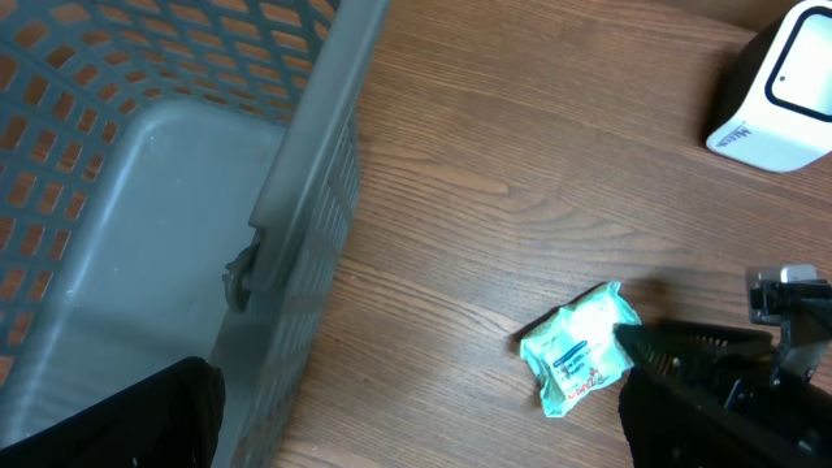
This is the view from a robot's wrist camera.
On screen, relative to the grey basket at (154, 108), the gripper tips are lower.
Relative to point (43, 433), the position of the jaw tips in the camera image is higher.
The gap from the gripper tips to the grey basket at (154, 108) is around 42.0 centimeters.
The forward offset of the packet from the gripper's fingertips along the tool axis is 21.2 centimeters.
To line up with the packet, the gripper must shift right.
